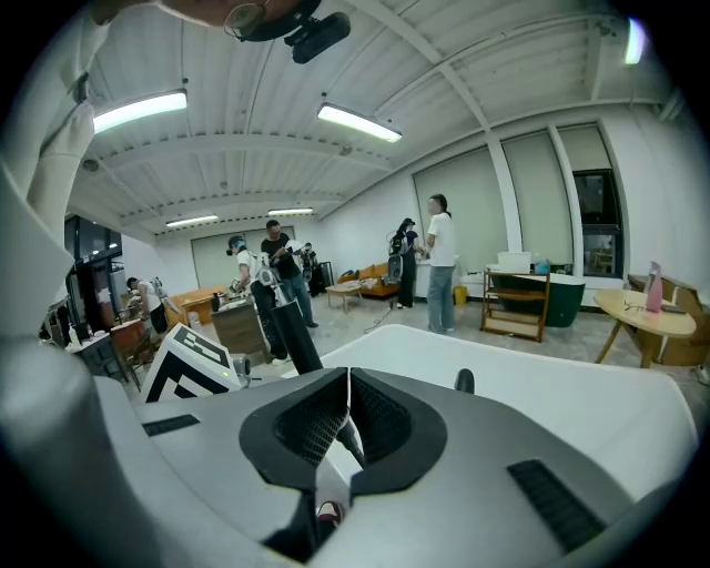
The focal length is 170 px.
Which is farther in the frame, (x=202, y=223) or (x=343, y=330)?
(x=202, y=223)

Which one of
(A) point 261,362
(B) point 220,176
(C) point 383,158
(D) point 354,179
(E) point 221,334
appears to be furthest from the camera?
(D) point 354,179

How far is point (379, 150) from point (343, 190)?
1696 millimetres

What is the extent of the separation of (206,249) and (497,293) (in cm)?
631.7

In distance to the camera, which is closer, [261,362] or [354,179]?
[261,362]

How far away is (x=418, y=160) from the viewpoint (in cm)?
270.2

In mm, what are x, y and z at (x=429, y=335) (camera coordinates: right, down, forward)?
(410, 273, 831)

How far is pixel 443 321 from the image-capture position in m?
1.812

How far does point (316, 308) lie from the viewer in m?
3.689

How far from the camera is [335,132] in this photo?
187.8 centimetres

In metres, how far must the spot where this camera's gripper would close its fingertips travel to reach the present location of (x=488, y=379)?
0.843

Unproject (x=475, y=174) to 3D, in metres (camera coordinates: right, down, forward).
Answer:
(1.999, -1.801, 2.095)

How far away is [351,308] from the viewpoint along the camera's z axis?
3.277 metres

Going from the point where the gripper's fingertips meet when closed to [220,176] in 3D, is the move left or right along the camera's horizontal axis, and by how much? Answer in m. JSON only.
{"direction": "left", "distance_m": 2.251}

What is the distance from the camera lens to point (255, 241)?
460.9 cm

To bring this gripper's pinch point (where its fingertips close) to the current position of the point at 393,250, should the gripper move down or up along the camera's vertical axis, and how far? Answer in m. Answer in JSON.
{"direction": "up", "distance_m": 0.634}

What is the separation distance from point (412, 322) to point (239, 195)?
13.336 ft

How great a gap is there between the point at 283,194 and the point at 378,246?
255.1 cm

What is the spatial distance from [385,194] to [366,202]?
2.005ft

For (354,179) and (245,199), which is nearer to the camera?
(245,199)

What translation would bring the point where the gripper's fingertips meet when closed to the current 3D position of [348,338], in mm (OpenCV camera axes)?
(-49, 658, 2026)

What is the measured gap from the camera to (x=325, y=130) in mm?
1792

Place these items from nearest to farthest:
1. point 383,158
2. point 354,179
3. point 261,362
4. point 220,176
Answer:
point 261,362
point 220,176
point 383,158
point 354,179

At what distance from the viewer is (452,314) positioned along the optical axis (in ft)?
5.832

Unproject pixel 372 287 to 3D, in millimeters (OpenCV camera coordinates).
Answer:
(393, 69, 3448)

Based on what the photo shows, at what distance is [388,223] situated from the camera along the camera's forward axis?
360.2 cm

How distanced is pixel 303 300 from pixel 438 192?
3038mm
